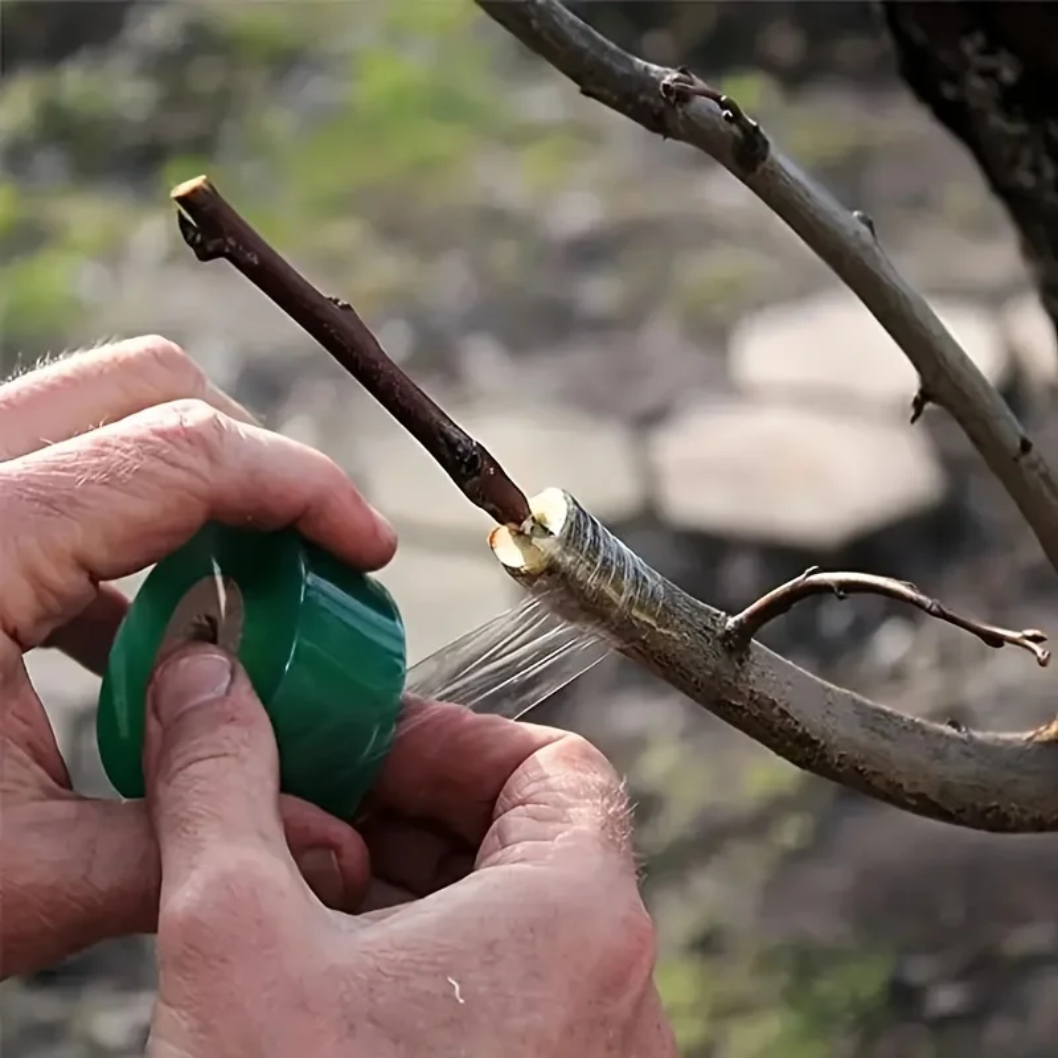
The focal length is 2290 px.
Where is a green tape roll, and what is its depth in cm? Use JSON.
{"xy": [279, 651], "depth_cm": 42.5}
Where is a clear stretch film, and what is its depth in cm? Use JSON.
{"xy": [509, 661], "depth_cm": 46.5}
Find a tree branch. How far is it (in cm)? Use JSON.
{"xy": [345, 345], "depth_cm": 37.0}
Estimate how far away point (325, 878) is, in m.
0.436
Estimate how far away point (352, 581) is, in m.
0.442
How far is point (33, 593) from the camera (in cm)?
41.6
